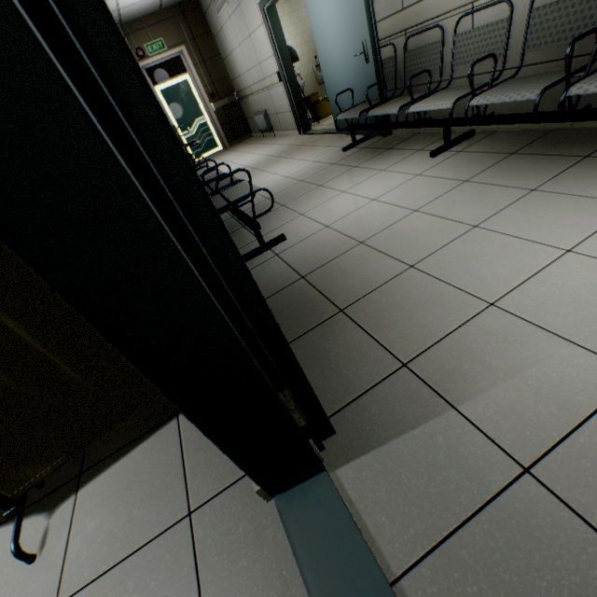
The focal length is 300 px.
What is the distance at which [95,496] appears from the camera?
129cm

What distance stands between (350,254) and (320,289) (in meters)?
0.39

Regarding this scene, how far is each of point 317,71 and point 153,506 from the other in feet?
37.1

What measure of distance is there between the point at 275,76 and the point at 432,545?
290 inches

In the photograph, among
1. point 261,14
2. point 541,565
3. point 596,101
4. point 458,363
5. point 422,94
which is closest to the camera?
point 541,565

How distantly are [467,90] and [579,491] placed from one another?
2.95 metres

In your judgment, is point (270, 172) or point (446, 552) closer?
point (446, 552)

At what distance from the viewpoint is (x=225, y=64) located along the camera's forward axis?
26.9 feet

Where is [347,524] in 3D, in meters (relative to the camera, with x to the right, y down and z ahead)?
(0.14, 0.67, 0.88)

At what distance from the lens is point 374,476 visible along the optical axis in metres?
0.98

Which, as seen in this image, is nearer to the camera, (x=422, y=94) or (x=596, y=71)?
(x=596, y=71)

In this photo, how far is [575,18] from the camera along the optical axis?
2000 mm

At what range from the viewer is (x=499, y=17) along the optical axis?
7.95 ft

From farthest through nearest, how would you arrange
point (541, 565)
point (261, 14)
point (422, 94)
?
point (261, 14), point (422, 94), point (541, 565)

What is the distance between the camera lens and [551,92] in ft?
7.83

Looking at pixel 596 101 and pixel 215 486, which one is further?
pixel 596 101

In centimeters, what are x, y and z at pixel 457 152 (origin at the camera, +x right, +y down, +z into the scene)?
(149, -137, 280)

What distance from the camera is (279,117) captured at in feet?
22.8

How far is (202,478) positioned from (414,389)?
905 millimetres

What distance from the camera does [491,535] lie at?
78cm

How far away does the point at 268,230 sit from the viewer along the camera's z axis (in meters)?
2.93

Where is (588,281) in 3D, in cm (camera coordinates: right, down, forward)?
(123, -7, 127)

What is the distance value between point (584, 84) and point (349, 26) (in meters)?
2.91
